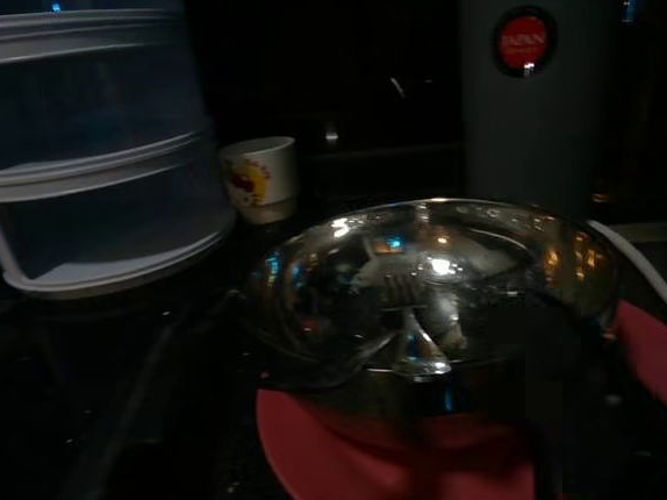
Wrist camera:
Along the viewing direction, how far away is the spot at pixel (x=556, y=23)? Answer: Roughly 0.329 m from the viewpoint.
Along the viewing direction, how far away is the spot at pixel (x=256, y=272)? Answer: Roughly 0.225 m from the viewpoint.
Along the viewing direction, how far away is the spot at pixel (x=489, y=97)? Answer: Roughly 0.375 m from the viewpoint.
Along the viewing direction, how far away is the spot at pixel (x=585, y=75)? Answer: Roughly 0.345 m from the viewpoint.
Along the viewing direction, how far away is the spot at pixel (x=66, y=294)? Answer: Roughly 0.432 m from the viewpoint.
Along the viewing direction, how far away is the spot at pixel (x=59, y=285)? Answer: Roughly 0.430 m from the viewpoint.
